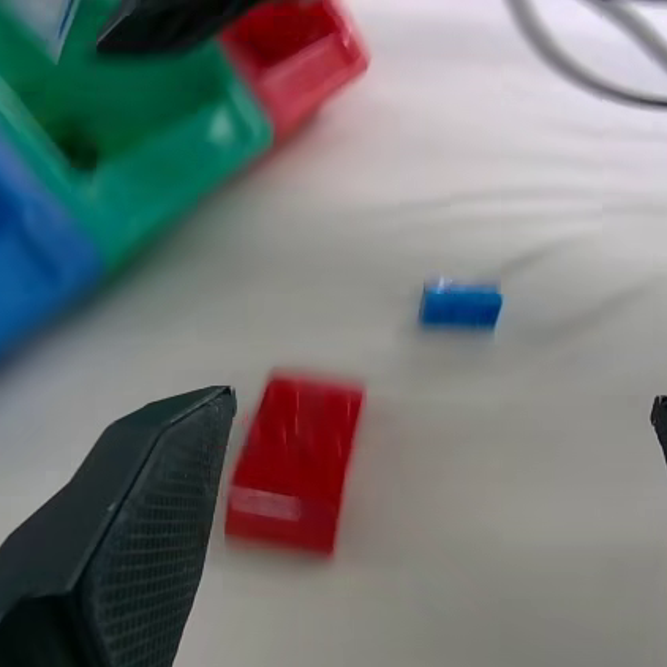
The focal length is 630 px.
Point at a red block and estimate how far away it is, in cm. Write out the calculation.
Position in the image: (296, 460)
Edges: (276, 543), (309, 378)
Apparent span = sqrt((309 - 276)^2 + (543 - 378)^2) = 168 px
True span ≈ 5.2 cm
Distance = focal length * true span / apparent span = 630 * 5.2 / 168 = 19.5 cm
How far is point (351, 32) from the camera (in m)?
0.37
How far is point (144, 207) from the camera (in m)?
0.24
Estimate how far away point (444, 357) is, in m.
0.24
